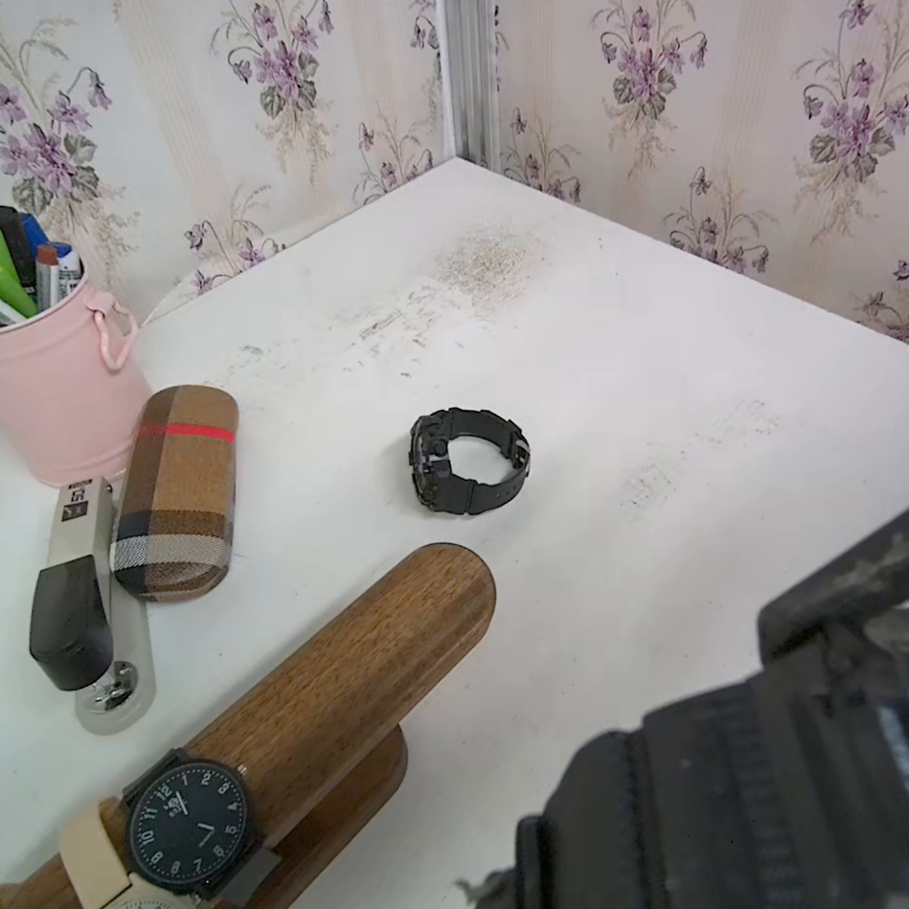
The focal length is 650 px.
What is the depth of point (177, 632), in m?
0.374
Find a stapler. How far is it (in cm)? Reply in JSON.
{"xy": [88, 628], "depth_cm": 31.1}
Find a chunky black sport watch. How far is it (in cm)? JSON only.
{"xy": [452, 492], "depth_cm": 40.5}
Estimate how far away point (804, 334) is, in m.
0.557
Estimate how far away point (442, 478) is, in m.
0.397
